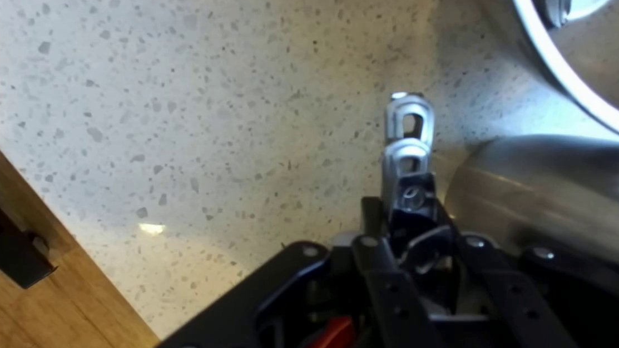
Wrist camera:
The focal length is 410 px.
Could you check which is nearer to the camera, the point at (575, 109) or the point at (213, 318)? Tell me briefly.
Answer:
The point at (213, 318) is nearer.
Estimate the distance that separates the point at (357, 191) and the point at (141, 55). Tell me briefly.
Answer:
I'd say 11.3 cm.
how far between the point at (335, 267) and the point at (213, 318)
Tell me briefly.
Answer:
Just about 4.1 cm.
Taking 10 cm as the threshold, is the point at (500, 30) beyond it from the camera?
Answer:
yes
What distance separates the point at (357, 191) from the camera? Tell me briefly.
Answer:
Maybe 20.0 cm.
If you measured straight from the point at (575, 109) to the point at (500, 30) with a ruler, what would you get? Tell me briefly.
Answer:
Looks like 6.4 cm.
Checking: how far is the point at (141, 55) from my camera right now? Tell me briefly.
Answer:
Maybe 17.0 cm.
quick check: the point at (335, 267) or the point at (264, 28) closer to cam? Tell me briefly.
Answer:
Pretty sure it's the point at (335, 267).
